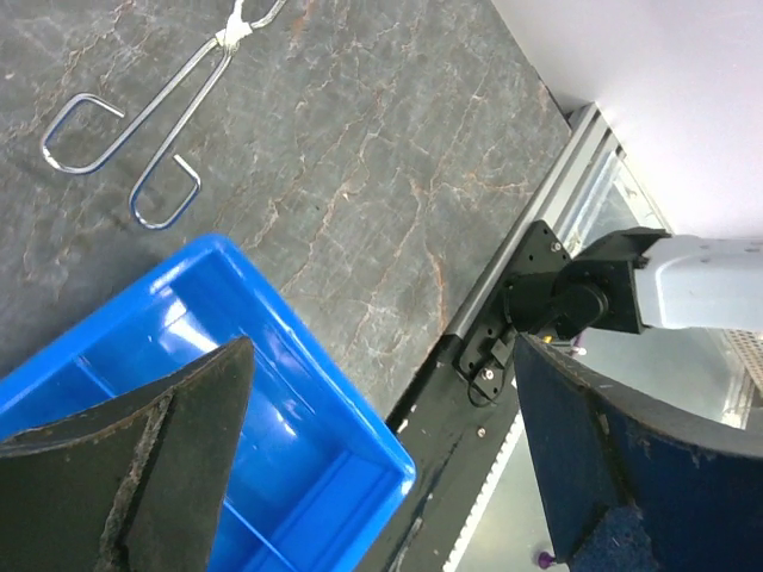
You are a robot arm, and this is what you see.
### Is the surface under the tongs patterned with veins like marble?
Yes, the grey surface has a marble-like veined pattern.

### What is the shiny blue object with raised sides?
It is a blue plastic bin.

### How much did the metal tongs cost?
I can't tell what the tongs cost from a photo.

### Relative to where the hand is now, is the bin seen at x=292, y=399 left or right?
Left.

